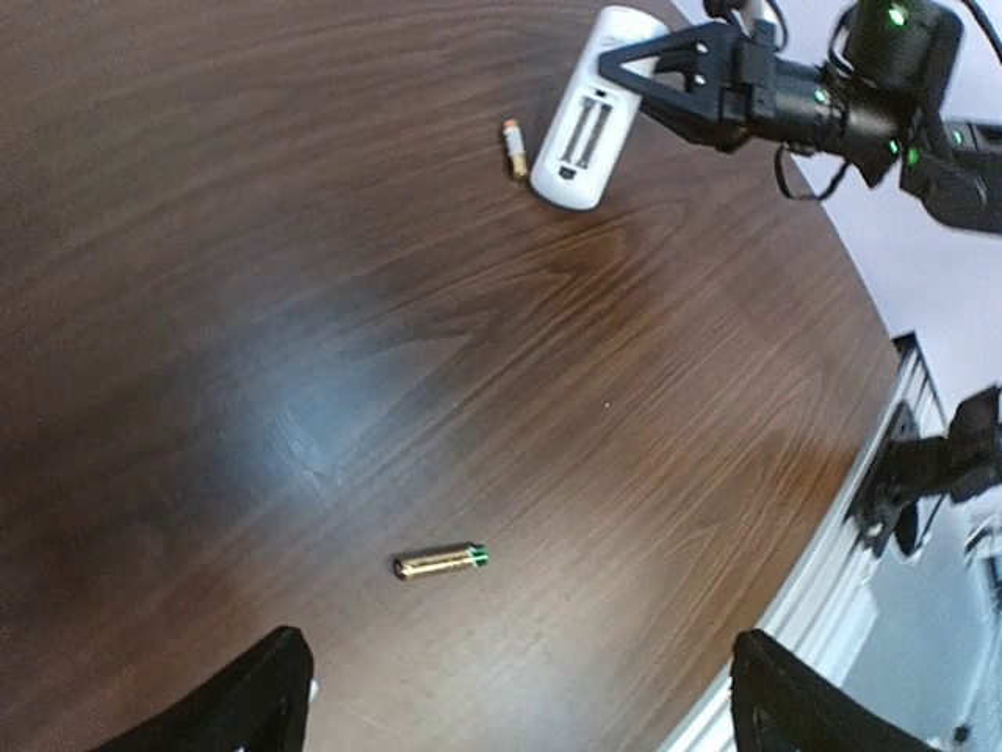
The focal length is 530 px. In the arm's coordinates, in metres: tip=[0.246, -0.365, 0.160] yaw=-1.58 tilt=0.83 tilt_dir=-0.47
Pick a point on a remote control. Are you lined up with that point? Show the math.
Remote control: at (583, 124)
Going straight down, the gripper lands at: (374, 594)
Offset right in the image ≈ 0.091 m
Offset up in the image ≈ 0.267 m
Image right, in the arm's axes = (cos(yaw), sin(yaw)) = (cos(-1.58), sin(-1.58)) = (-0.009, -1.000)
Image up, in the arm's axes = (-sin(yaw), cos(yaw)) = (1.000, -0.009)
Move = offset right * image right + offset up * image up = 0.091 * (-0.009, -1.000) + 0.267 * (1.000, -0.009) = (0.266, -0.093) m
Target = tip + move = (0.246, -0.365) + (0.266, -0.093) = (0.512, -0.458) m
Distance to move = sqrt(0.266^2 + (-0.093)^2) = 0.282 m
Lined up (within 0.02 m)? 0.282 >= 0.02, so no
